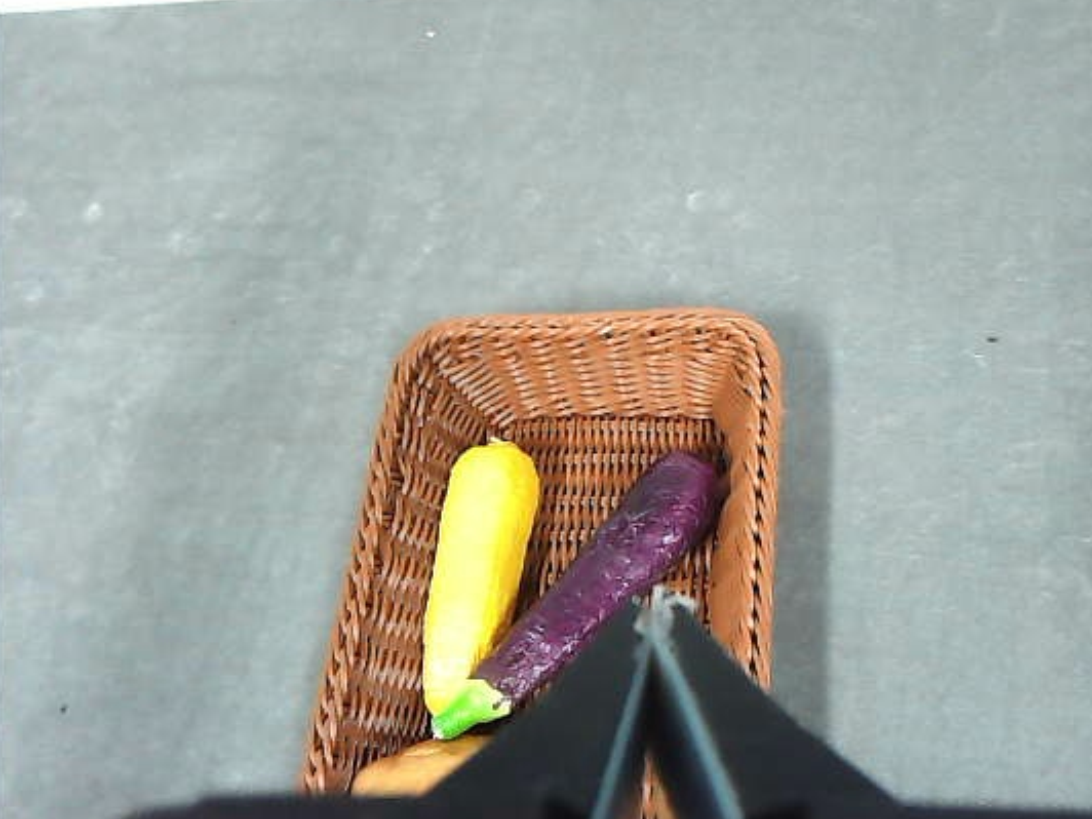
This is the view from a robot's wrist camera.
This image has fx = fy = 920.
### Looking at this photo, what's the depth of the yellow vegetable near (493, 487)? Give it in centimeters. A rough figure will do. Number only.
44

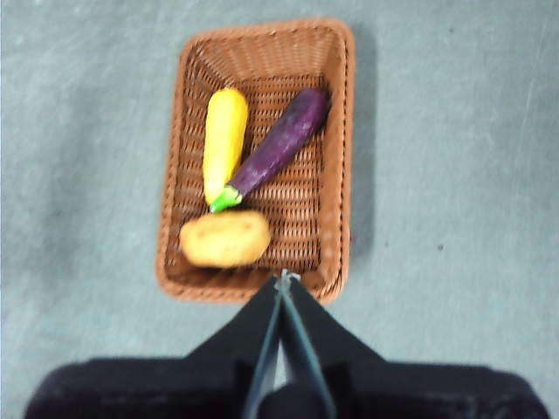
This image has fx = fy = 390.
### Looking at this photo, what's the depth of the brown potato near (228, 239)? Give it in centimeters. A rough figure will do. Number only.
38

